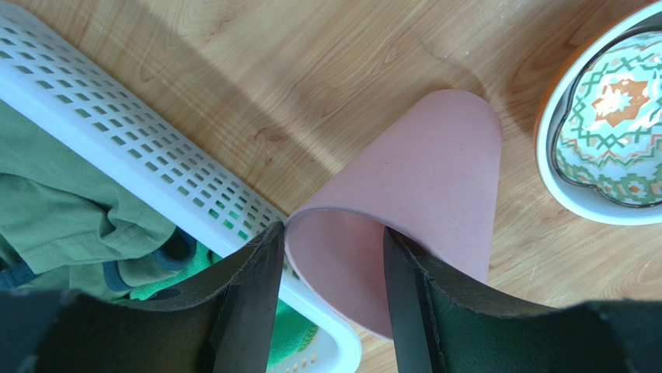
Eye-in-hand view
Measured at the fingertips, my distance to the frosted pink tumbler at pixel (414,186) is 0.042 m.
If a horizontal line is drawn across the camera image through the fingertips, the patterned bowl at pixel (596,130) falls above it.
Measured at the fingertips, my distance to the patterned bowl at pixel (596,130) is 0.176 m.
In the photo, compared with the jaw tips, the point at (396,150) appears higher.
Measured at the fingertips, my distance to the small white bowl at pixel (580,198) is 0.141 m.
